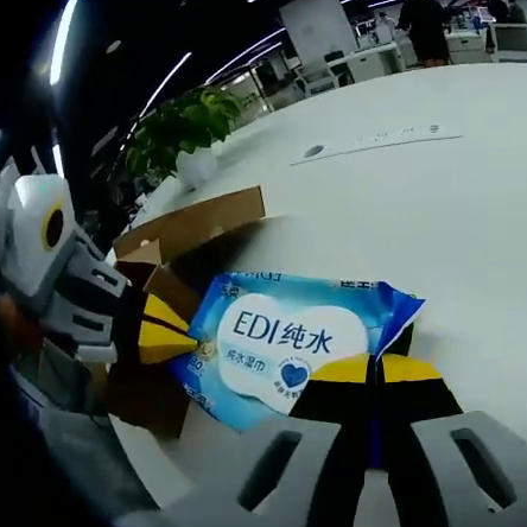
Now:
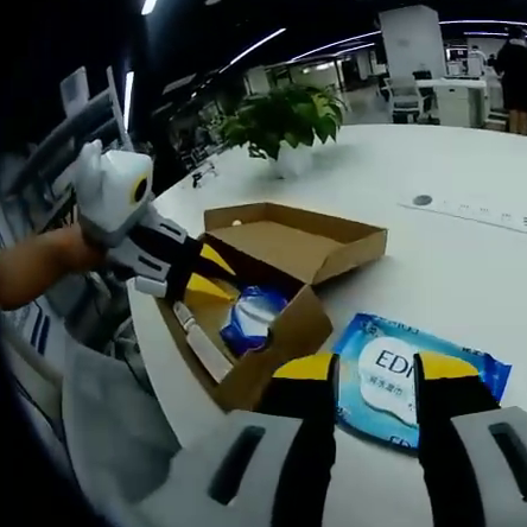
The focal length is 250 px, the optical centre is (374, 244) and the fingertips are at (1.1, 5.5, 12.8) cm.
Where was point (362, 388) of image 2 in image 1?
[221, 368]
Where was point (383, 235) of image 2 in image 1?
[257, 193]
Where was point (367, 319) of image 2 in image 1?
[226, 280]
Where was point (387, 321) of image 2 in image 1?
[244, 273]
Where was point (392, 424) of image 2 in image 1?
[259, 412]
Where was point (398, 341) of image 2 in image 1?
[259, 296]
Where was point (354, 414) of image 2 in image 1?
[218, 404]
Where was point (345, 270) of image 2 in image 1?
[211, 238]
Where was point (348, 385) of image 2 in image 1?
[208, 366]
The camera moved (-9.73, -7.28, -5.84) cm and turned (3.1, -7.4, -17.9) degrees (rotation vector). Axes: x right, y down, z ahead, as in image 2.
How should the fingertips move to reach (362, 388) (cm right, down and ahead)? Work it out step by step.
Same point in image 1: (221, 368)
Lens distortion: too large to triangulate
Depth: about 20.2 cm
Right of the camera: about -1.1 cm
Down from the camera: about 13.2 cm
Offset = (right, down, depth) - fingertips = (-1.1, 13.2, 20.2) - (1.1, 5.5, 12.8) = (-2.2, 7.7, 7.4) cm
Would the fingertips close on that exact spot? no
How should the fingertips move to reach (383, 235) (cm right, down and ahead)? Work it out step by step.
Same point in image 1: (257, 193)
Lens distortion: too large to triangulate
Depth: about 35.4 cm
Right of the camera = (x - centre x) * depth / focal length = (383 - 374) * 35.4 / 250 = 1.3 cm
Down from the camera = (y - centre y) * depth / focal length = (235 - 244) * 35.4 / 250 = -1.3 cm
Offset = (right, down, depth) - fingertips = (1.3, -1.3, 35.4) - (1.1, 5.5, 12.8) = (0.2, -6.8, 22.6) cm
Would the fingertips close on that exact spot? no
